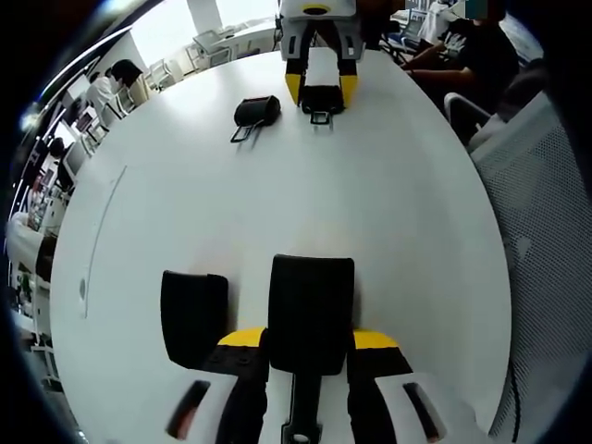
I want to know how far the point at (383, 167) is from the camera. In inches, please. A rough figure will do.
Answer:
approx. 7 in
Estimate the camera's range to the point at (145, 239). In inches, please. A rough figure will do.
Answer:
approx. 7 in
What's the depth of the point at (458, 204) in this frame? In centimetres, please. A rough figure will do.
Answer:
approx. 15 cm
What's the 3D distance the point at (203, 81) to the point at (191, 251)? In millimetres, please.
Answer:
approx. 488 mm
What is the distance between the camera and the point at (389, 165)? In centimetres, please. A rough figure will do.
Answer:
approx. 17 cm
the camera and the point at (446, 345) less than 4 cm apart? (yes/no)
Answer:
no
